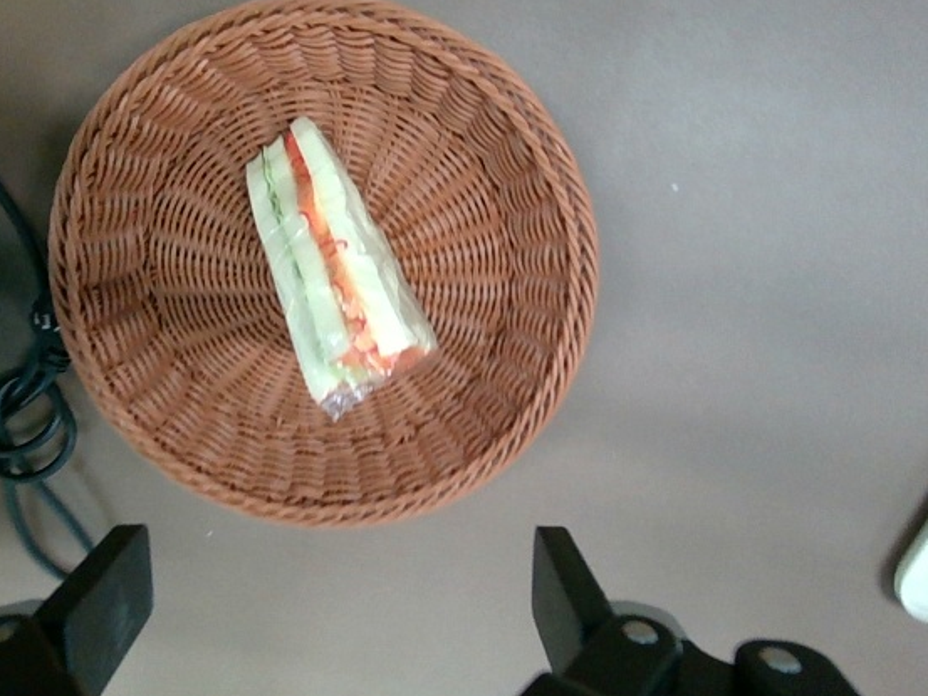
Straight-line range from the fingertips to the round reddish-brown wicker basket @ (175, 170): 28 centimetres.
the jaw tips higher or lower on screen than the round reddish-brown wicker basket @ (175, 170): Lower.
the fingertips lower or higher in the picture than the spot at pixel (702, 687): Higher.
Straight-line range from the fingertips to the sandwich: 14 centimetres.
